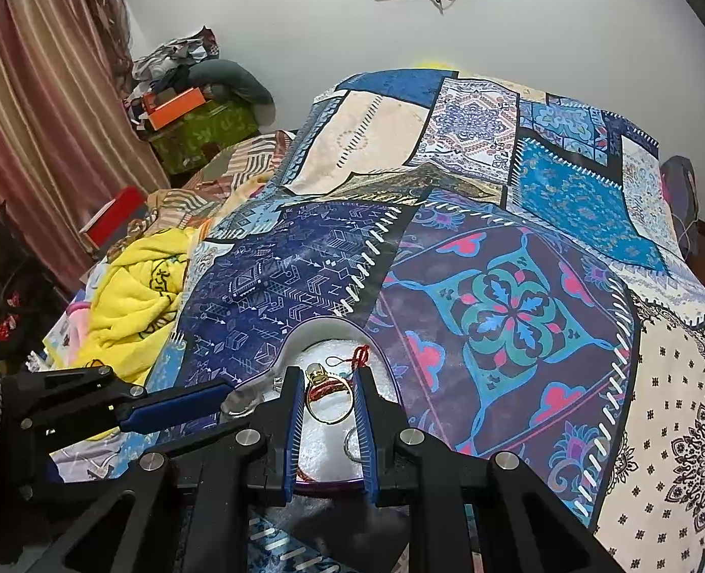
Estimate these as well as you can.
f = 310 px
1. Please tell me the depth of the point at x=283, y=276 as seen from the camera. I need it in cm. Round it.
roughly 25 centimetres
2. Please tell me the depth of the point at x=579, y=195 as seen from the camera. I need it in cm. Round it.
roughly 39 centimetres
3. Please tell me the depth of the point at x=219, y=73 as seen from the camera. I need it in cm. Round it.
roughly 116 centimetres
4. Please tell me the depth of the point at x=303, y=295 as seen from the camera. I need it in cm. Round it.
roughly 24 centimetres
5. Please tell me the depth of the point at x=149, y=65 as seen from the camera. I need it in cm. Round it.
roughly 106 centimetres
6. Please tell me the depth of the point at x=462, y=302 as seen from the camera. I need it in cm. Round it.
roughly 20 centimetres
